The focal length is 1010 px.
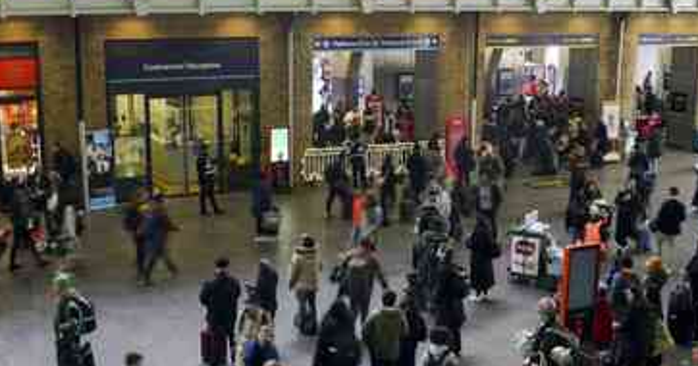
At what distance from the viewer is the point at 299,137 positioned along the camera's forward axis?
23949 mm

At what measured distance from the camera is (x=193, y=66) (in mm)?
22131

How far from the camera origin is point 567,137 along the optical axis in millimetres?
27387

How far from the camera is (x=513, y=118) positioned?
2895cm

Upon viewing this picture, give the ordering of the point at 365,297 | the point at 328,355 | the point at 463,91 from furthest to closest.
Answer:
1. the point at 463,91
2. the point at 365,297
3. the point at 328,355

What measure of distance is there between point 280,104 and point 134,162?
12.2ft

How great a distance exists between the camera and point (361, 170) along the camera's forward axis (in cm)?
2264

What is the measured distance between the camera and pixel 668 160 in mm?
29973

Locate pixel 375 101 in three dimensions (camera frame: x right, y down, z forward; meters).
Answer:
(0.76, -2.39, 29.88)

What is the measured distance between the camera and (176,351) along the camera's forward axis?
12636 mm

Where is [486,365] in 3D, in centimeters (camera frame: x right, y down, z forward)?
(171, 226, 1243)

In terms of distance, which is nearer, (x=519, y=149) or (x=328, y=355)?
(x=328, y=355)

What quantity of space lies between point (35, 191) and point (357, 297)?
310 inches

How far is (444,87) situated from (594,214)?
9.96m

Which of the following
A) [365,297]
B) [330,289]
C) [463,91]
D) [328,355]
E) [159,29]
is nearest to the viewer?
[328,355]

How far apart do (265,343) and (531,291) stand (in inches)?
276

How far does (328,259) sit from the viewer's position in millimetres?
17450

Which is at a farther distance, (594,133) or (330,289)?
(594,133)

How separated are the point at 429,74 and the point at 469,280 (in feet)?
40.4

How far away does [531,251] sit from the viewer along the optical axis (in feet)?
52.0

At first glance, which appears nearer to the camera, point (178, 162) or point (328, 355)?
point (328, 355)

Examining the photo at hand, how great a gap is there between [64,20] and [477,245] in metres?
10.6

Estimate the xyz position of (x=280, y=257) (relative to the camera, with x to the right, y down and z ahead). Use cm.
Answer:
(-119, 129, 1748)
